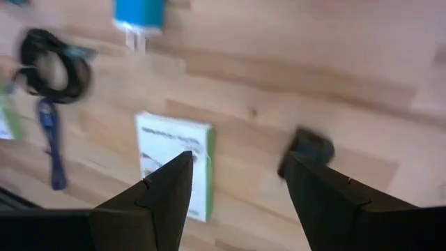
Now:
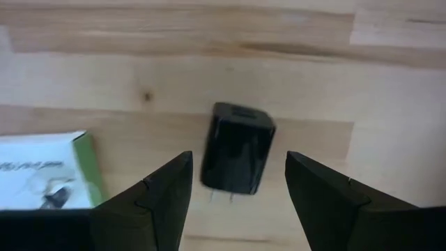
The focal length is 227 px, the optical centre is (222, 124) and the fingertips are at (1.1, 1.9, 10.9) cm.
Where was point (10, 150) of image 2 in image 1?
[172, 127]
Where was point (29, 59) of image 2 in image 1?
[192, 78]
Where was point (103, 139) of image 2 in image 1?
[222, 132]
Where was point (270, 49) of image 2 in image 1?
[347, 101]
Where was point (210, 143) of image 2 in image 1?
[289, 153]
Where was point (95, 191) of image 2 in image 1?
[209, 162]
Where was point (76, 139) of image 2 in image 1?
[207, 129]
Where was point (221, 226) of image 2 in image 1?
[281, 205]
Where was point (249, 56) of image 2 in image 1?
[331, 102]
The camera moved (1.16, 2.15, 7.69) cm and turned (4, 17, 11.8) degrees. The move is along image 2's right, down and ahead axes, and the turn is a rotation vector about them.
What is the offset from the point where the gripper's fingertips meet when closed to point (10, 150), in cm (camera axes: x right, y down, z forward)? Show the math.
In image 1: (172, 127)
Lens distortion: small
Corrected for the turn = (172, 127) rotated by (-4, -17, -11.8) degrees = (98, 163)
Disparity in x = 98 - 10 = 88 px
Pixels from centre = 98 - 222 = -124 px
Depth = (focal length * move right - pixels from centre * move ahead) / disparity = (227 * 1.16 - (-124) * 7.69) / 88 = (263.32 - (-953.56)) / 88 = 1216.88 / 88 = 13.8 cm
Right of the camera ≈ -13.0 cm
Down from the camera ≈ 1.7 cm
Offset = (right, down, depth) - fingertips = (-13.0, 1.7, 13.8) - (1.1, 1.9, 10.9) = (-14.1, -0.2, 2.9) cm
Between the fingers? no
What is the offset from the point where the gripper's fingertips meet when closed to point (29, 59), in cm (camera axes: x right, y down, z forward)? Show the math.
In image 1: (192, 78)
Lens distortion: small
Corrected for the turn = (192, 78) rotated by (-4, -17, -11.8) degrees = (111, 106)
Disparity in x = 111 - 29 = 82 px
Pixels from centre = 111 - 222 = -111 px
Depth = (focal length * move right - pixels from centre * move ahead) / disparity = (227 * 1.16 - (-111) * 7.69) / 82 = (263.32 - (-853.59)) / 82 = 1116.91 / 82 = 13.6 cm
Right of the camera ≈ -11.7 cm
Down from the camera ≈ -4.0 cm
Offset = (right, down, depth) - fingertips = (-11.7, -4.0, 13.6) - (1.1, 1.9, 10.9) = (-12.8, -5.9, 2.7) cm
Between the fingers? no
